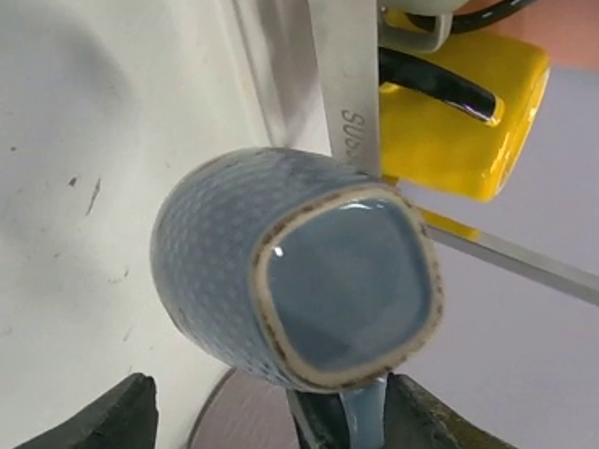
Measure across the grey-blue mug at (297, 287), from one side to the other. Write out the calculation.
Real size ≈ 5.6 cm
Edge pixels: (240, 369), (374, 180)
Apparent size = √((374 - 240)² + (369 - 180)²) = 232 px
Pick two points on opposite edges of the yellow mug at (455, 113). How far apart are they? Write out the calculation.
Real size ≈ 7.8 cm
Edge pixels: (435, 188), (478, 30)
Apparent size = √((478 - 435)² + (188 - 30)²) = 164 px
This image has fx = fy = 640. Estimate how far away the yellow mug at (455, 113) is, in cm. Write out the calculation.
Depth = focal length · real size / apparent size = 640 · 7.8 / 164 = 30.4 cm
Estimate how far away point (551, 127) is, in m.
0.745
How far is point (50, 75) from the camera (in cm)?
19.9
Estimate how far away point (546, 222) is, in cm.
72.5
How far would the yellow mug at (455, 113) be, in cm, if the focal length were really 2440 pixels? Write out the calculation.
Depth = focal length · real size / apparent size = 2440 · 7.8 / 164 = 116.0 cm
